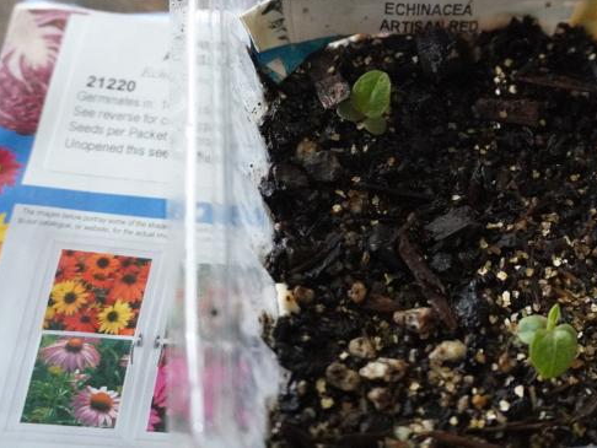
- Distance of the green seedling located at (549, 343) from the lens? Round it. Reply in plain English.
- Approximately 25 centimeters.
